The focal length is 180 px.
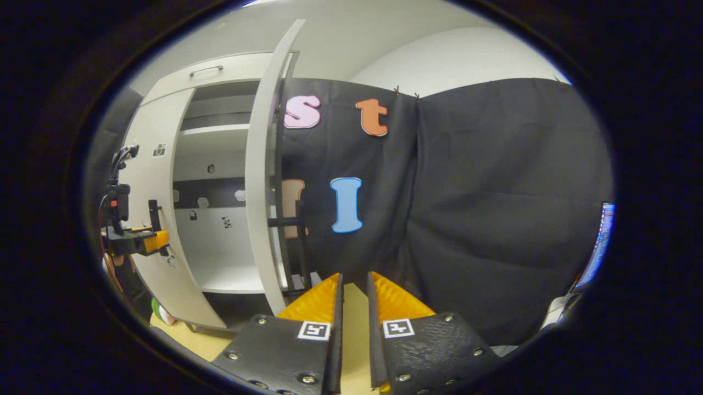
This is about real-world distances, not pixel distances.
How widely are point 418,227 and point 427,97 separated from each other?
1.822ft

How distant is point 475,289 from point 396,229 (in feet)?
1.14

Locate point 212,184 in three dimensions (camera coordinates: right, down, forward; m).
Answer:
(-0.291, -0.041, 0.279)

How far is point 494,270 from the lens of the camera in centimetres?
31.9

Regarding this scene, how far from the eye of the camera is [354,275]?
21.01 inches

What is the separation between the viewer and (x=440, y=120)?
1.577 ft

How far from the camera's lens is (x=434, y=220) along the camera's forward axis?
0.50 meters

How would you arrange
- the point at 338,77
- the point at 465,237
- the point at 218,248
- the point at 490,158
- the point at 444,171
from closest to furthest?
the point at 218,248 → the point at 490,158 → the point at 465,237 → the point at 444,171 → the point at 338,77

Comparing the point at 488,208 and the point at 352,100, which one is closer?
the point at 488,208

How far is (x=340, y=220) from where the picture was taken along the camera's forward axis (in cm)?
50.0

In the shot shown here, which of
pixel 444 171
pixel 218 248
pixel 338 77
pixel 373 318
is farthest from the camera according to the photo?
pixel 338 77

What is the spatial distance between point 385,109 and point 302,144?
1.054 ft

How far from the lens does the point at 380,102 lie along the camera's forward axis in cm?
52.6

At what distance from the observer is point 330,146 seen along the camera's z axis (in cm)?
48.0

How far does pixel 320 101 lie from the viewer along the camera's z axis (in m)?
0.46

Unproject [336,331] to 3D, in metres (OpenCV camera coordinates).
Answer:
(-0.008, 0.073, 0.065)

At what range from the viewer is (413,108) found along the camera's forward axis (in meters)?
0.55

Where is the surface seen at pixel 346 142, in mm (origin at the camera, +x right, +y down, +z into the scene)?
(-17, -199, 495)

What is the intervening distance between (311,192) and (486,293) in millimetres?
605

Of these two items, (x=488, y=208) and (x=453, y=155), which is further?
(x=453, y=155)

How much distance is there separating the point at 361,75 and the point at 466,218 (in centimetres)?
124.9

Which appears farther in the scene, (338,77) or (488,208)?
(338,77)

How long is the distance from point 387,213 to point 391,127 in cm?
32.7
